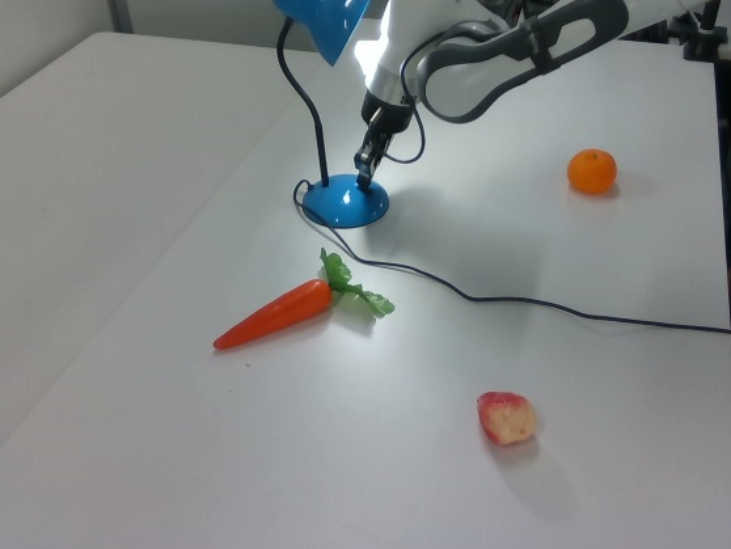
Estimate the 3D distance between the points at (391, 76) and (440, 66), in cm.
13.1
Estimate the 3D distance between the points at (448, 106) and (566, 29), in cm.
16.2
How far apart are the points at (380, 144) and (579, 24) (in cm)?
36.8
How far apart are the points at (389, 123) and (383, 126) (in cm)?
1.0
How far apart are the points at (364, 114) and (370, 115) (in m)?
0.011
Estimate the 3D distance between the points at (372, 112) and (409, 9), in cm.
16.8
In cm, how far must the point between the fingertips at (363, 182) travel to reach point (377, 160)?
6.9
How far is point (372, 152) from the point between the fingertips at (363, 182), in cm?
9.2
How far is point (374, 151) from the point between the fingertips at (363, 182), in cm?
9.9
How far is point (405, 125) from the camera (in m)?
1.144
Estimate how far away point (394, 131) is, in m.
1.141
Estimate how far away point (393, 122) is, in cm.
112.8
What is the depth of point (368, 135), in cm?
114.9
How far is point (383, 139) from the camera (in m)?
1.170
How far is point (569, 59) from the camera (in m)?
0.912
